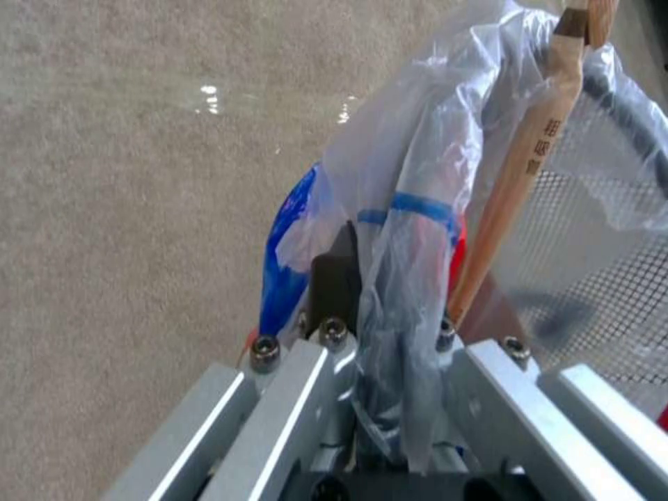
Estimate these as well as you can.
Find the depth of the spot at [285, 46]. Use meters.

0.549 m

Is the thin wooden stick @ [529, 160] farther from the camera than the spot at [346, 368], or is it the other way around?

the thin wooden stick @ [529, 160]

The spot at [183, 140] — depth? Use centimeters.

43.6 cm

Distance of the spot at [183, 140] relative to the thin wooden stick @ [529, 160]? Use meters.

0.416 m

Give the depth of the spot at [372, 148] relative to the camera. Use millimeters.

112 mm

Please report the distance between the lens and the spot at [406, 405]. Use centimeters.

9.4 cm

